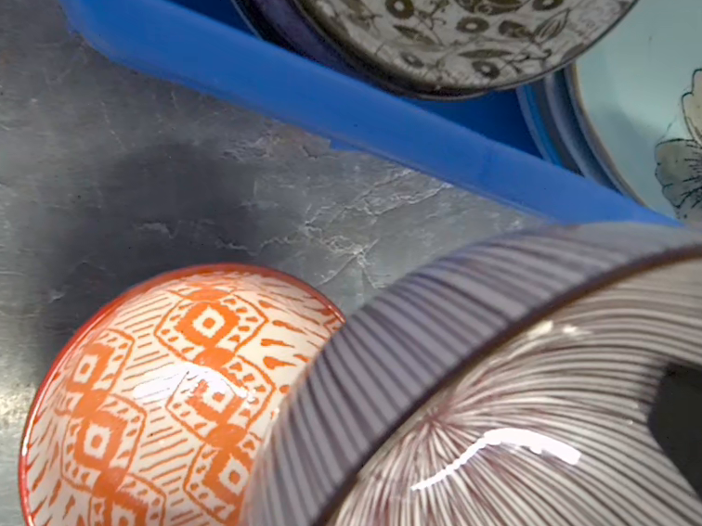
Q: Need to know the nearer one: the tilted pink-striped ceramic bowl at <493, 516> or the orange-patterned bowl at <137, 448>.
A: the tilted pink-striped ceramic bowl
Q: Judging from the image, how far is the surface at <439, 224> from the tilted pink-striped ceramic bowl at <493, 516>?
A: 14.9 cm
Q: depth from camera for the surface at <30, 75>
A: 19.5 cm
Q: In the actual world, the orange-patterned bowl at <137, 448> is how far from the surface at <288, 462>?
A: 14.5 cm
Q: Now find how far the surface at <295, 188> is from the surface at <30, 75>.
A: 10.4 cm
